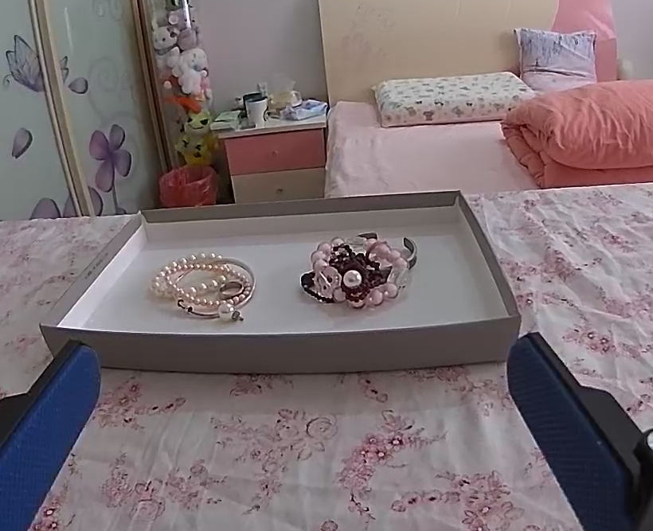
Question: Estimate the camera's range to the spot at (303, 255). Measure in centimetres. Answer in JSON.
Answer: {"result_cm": 44.0}

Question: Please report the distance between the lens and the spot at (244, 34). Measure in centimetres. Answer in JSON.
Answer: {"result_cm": 214.3}

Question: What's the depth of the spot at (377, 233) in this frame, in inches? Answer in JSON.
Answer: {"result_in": 18.1}

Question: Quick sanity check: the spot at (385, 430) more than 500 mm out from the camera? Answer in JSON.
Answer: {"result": false}

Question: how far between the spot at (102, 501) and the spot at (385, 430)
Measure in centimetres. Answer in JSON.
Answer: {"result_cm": 16.0}

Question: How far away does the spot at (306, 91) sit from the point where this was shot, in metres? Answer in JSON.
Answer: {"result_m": 2.272}

